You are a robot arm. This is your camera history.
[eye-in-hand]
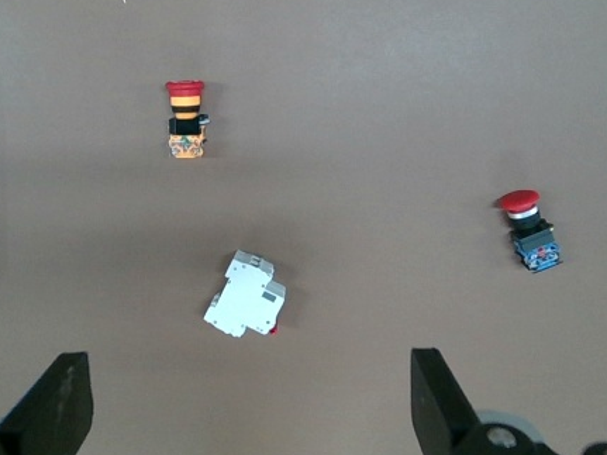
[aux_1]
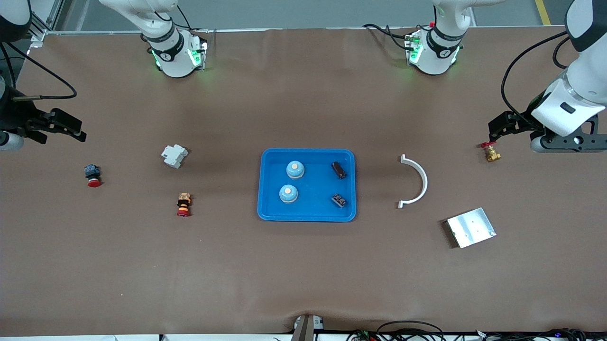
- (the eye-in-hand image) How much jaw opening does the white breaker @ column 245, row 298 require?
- 0.065 m
